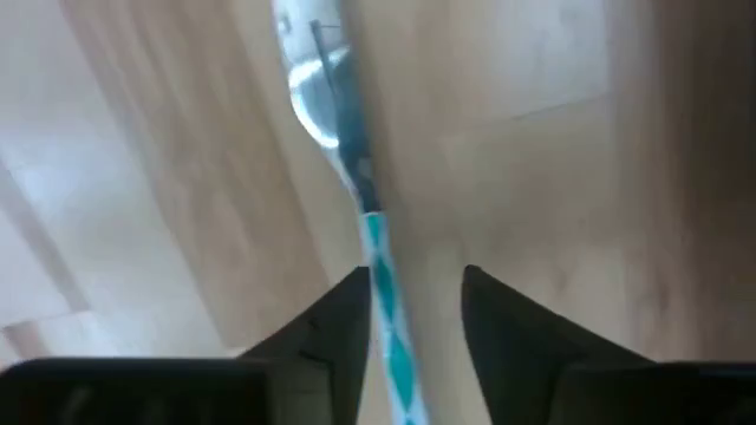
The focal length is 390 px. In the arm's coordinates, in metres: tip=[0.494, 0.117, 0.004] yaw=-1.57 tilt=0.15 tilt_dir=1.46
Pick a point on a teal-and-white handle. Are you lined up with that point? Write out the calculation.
Teal-and-white handle: at (380, 266)
Going straight down, the gripper lands at: (418, 265)
Offset right in the picture ≈ -0.011 m
Offset up in the picture ≈ -0.001 m
Picture right, in the arm's axes = (cos(yaw), sin(yaw)) = (cos(-1.57), sin(-1.57)) = (0.001, -1.000)
Picture up, in the arm's axes = (-sin(yaw), cos(yaw)) = (1.000, 0.001)
Move = offset right * picture right + offset up * picture up = -0.011 * (0.001, -1.000) + (-0.001) * (1.000, 0.001) = (-0.001, 0.011) m
Goal = tip + move = (0.494, 0.117) + (-0.001, 0.011) = (0.493, 0.128) m
Distance to move = sqrt((-0.001)^2 + 0.011^2) = 0.011 m
Lined up (within 0.02 m)? 0.011 < 0.02, so yes
